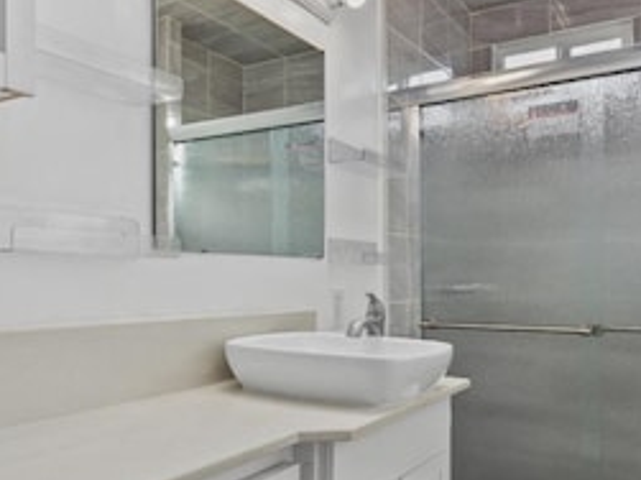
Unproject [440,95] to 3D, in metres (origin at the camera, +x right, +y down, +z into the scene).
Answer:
(0.42, -0.54, 2.75)

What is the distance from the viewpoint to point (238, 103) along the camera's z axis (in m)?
1.76

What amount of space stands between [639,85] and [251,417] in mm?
1958

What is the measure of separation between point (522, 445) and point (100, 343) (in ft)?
6.23

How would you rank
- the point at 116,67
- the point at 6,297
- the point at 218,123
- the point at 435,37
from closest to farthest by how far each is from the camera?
the point at 6,297
the point at 116,67
the point at 218,123
the point at 435,37

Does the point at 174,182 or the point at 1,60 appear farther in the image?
the point at 174,182

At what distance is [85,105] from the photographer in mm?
1276

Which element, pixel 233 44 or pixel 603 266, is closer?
pixel 233 44

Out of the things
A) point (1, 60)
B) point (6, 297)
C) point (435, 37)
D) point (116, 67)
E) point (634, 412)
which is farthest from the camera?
point (435, 37)

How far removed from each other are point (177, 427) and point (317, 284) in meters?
1.01

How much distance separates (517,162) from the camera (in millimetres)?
2700

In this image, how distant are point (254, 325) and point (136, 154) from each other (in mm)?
541

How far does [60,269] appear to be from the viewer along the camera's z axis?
3.92 ft

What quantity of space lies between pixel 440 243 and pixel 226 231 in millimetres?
1332

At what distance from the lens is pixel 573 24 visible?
338cm

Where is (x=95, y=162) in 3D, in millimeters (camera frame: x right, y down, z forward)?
(-450, -153, 1294)

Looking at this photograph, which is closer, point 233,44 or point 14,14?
point 14,14

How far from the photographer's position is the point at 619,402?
8.28 ft

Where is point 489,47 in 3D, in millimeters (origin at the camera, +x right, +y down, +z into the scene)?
(763, -919, 3544)

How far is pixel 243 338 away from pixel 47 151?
0.67m

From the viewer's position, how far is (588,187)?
2604mm

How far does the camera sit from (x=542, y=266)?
2.64 metres

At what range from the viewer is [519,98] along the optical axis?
8.89 feet
